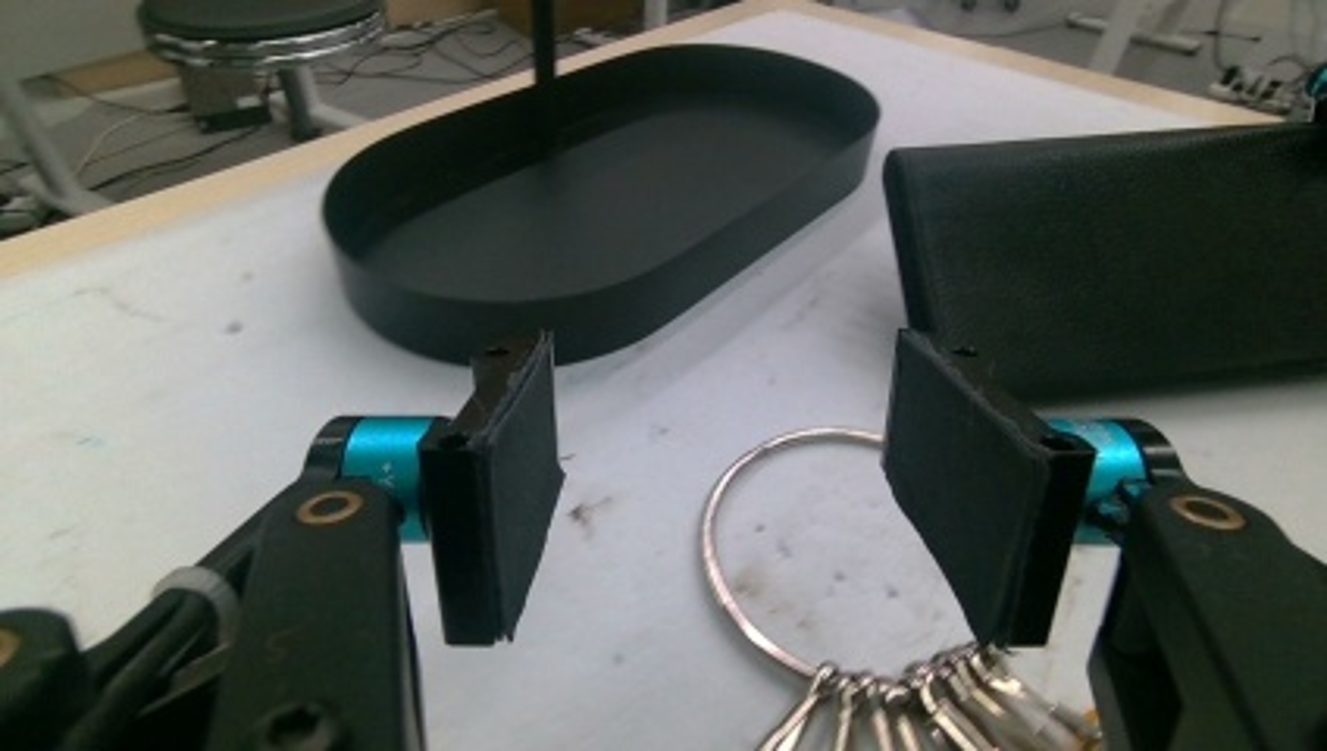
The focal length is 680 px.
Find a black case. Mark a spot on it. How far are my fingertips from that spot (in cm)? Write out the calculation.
Where the fingertips would meet: pixel (725, 412), depth ≈ 11.2 cm
Black case: pixel (1112, 258), depth ≈ 23.8 cm
Forward = object depth - fingertip depth = 23.8 - 11.2 = 12.6 cm
Right of the fingertips ≈ 14.9 cm
Down from the fingertips ≈ -4.7 cm
Distance = sqrt(forward^2 + right^2 + down^2) = sqrt(12.6^2 + 14.9^2 + (-4.7)^2) = 20.1 cm
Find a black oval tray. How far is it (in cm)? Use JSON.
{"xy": [517, 223], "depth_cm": 30.9}
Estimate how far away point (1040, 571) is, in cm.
7.7
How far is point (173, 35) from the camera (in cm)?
85.3
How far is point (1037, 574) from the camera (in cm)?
7.7
